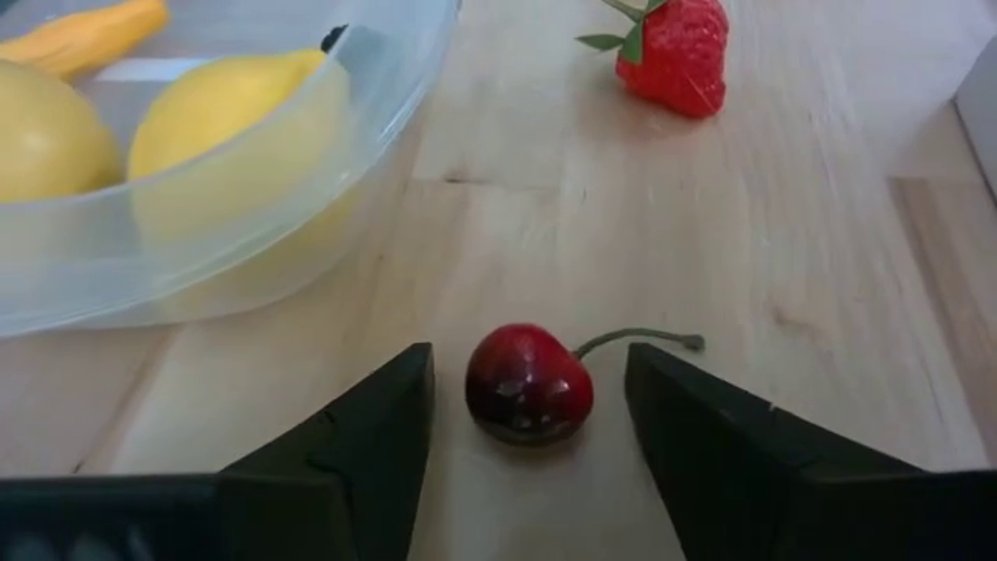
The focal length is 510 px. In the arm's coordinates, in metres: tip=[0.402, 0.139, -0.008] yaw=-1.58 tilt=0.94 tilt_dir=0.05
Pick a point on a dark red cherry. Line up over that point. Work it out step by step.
Dark red cherry: at (530, 382)
Spot straight below the gripper: (545, 368)
Offset right in the picture ≈ -0.004 m
Offset up in the picture ≈ -0.008 m
Picture right, in the arm's axes = (cos(yaw), sin(yaw)) = (cos(-1.58), sin(-1.58)) = (-0.009, -1.000)
Picture up, in the arm's axes = (-sin(yaw), cos(yaw)) = (1.000, -0.009)
Move = offset right × picture right + offset up × picture up = -0.004 × (-0.009, -1.000) + (-0.008) × (1.000, -0.009) = (-0.008, 0.004) m
Goal = tip + move = (0.402, 0.139) + (-0.008, 0.004) = (0.394, 0.143) m
Distance to move = √((-0.008)² + 0.004²) = 0.009 m
Already lined up (within 0.02 m)? 0.009 < 0.02, so yes
